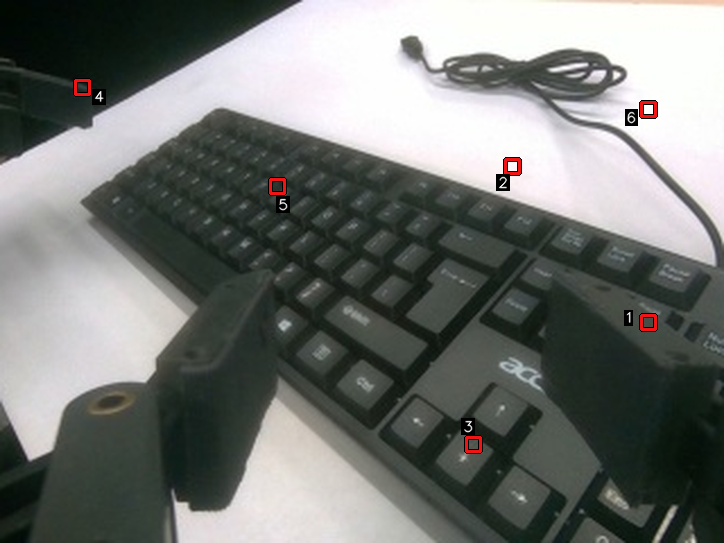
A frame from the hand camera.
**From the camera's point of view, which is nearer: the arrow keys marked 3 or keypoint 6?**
The arrow keys marked 3

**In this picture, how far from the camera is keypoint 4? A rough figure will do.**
291 millimeters

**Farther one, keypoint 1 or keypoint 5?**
Keypoint 5

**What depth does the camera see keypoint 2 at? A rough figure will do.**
278 millimeters

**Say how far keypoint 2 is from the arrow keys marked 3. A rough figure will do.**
176 millimeters

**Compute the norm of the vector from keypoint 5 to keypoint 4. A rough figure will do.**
133 millimeters

